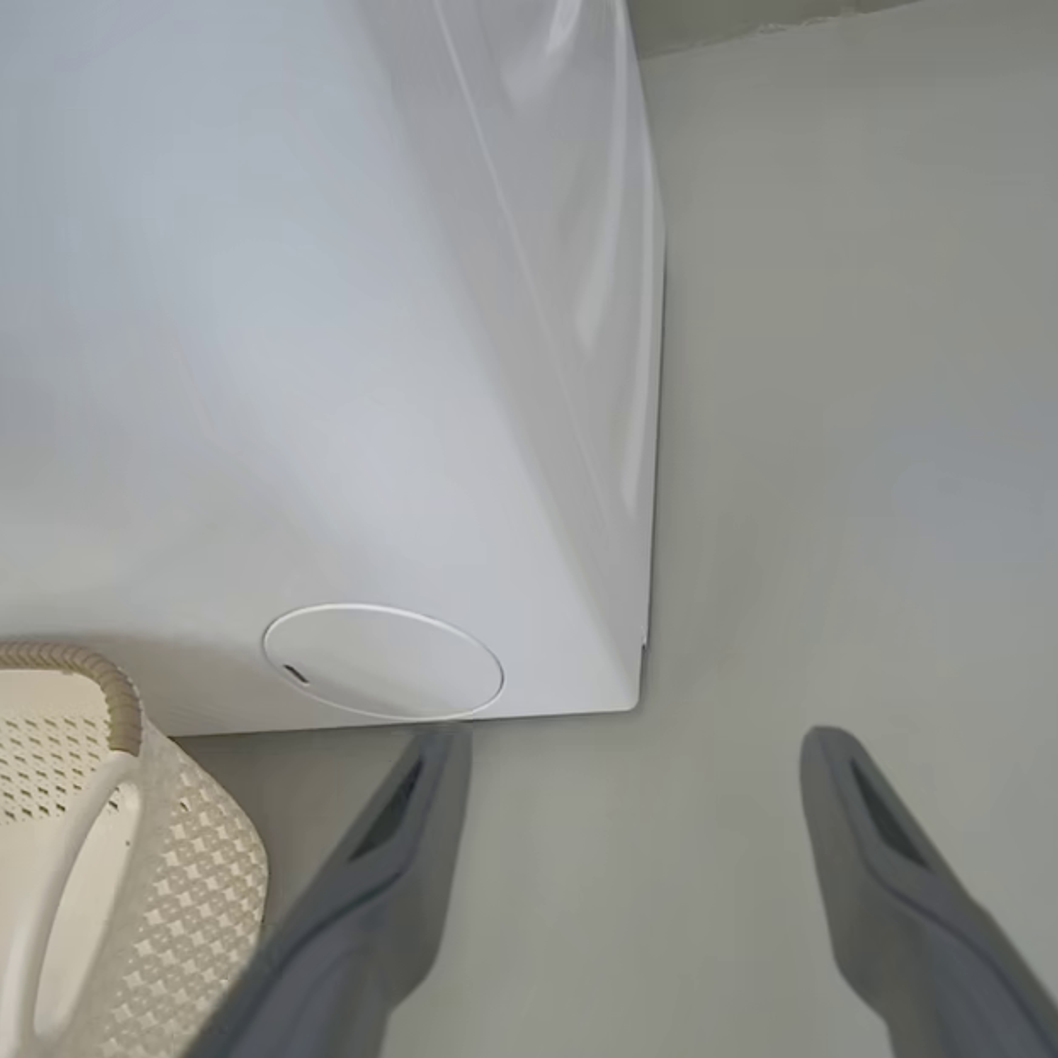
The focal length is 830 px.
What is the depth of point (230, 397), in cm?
24.1
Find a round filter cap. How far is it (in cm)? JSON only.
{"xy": [381, 660], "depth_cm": 36.6}
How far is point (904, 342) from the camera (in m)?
0.52
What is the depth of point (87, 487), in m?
0.28
